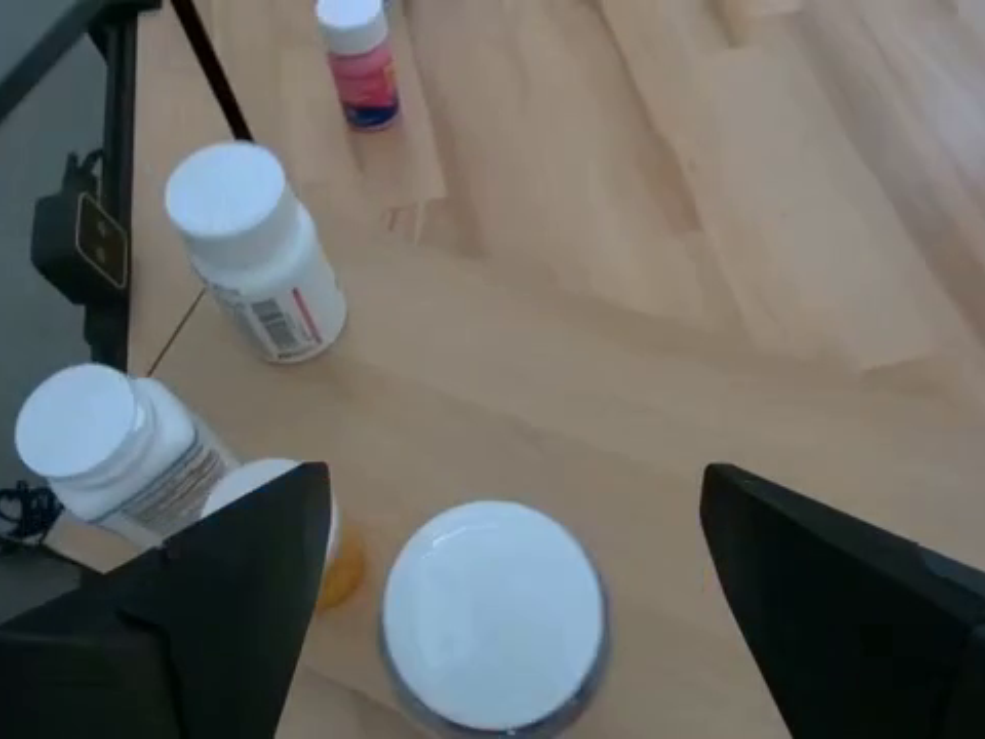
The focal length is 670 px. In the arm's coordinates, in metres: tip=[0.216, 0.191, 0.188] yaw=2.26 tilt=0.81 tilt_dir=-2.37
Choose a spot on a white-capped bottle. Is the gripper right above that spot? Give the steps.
White-capped bottle: pixel (491, 612)
Where the gripper would land: (524, 525)
Gap right in the picture ≈ -0.006 m
Gap up in the picture ≈ -0.017 m
Picture right, in the arm's axes = (cos(yaw), sin(yaw)) = (cos(2.26), sin(2.26)) = (-0.636, 0.772)
Picture up, in the arm's axes = (-sin(yaw), cos(yaw)) = (-0.772, -0.636)
Move = gap right · picture right + gap up · picture up = -0.006 · (-0.636, 0.772) + (-0.017) · (-0.772, -0.636) = (0.017, 0.006) m
New position = tip + move = (0.216, 0.191) + (0.017, 0.006) = (0.233, 0.197) m
Length of the move = √(0.017² + 0.006²) = 0.018 m
Lined up (within 0.02 m)? 0.018 < 0.02, so yes
